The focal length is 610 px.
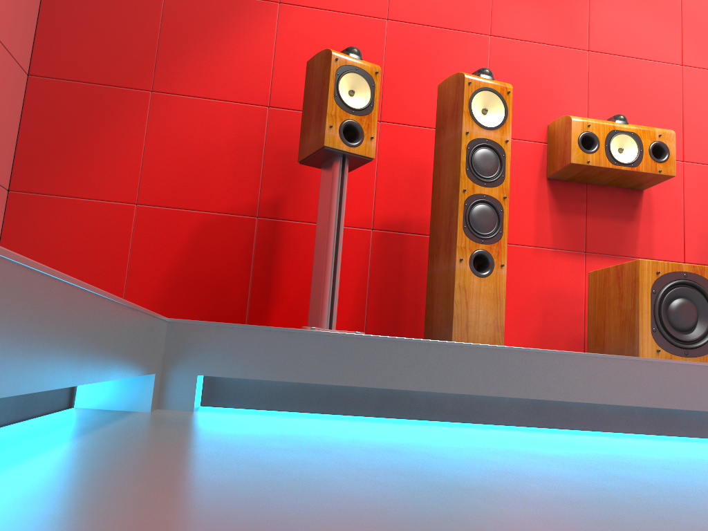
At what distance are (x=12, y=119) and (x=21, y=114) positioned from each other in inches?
3.6

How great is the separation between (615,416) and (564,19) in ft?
6.35

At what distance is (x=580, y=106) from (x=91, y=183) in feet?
7.36

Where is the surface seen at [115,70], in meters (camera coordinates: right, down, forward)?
(-1.02, -0.83, 2.62)

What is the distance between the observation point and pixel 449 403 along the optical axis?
2027 mm

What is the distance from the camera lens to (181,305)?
2516 mm

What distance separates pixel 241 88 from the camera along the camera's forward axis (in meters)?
2.69

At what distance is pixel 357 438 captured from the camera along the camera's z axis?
1.37m

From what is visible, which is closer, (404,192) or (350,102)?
(350,102)

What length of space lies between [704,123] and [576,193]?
31.2 inches

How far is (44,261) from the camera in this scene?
2.46 metres

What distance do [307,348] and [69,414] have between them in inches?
25.4

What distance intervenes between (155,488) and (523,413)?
157cm

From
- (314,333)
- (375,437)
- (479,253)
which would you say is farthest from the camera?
(479,253)

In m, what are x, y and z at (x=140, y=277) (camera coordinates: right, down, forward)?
(-0.87, 0.05, 2.51)

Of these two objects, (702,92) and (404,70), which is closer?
(404,70)

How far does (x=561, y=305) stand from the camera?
109 inches

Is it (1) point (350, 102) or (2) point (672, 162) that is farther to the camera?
(2) point (672, 162)

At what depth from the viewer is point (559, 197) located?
9.34ft

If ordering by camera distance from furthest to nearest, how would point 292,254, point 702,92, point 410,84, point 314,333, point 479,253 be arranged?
point 702,92 > point 410,84 > point 292,254 > point 479,253 > point 314,333

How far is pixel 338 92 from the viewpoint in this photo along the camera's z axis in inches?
84.4

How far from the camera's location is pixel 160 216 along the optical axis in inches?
101

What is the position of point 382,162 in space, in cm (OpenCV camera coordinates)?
(13, -46, 274)
